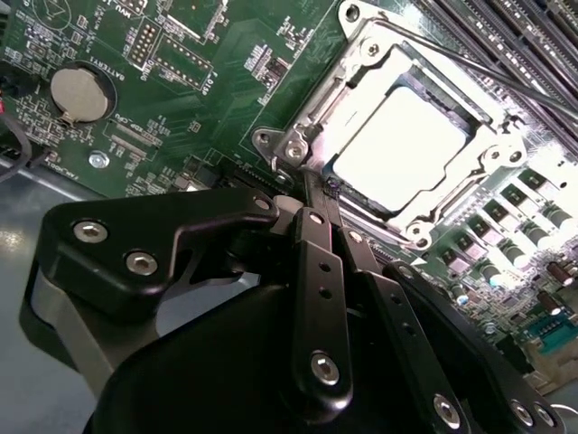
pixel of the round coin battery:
79,92
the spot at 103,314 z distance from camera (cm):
6.8
